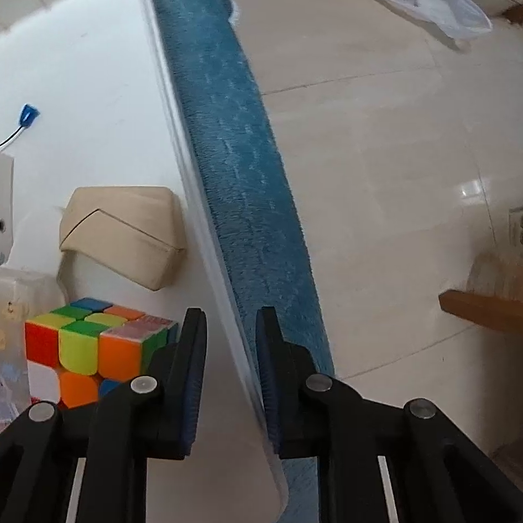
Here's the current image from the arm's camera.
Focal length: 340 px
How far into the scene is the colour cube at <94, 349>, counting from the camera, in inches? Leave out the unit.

4.6

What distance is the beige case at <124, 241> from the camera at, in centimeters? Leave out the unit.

14.9

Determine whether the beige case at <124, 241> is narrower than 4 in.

yes

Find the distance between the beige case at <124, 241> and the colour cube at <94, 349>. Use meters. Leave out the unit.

0.052

